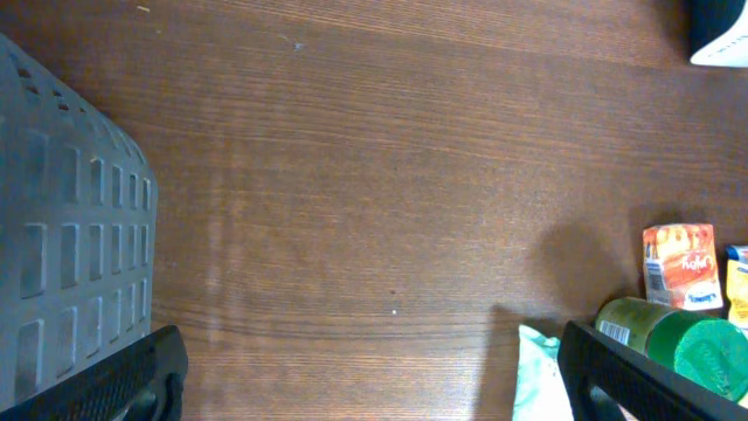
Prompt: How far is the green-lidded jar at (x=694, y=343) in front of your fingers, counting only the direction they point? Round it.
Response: 13 cm

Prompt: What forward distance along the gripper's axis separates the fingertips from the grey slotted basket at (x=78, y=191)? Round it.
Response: 10 cm

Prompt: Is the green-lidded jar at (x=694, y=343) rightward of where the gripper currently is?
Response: Yep

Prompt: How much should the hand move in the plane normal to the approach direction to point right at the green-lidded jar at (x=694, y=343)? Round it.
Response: 23 cm right, 13 cm down

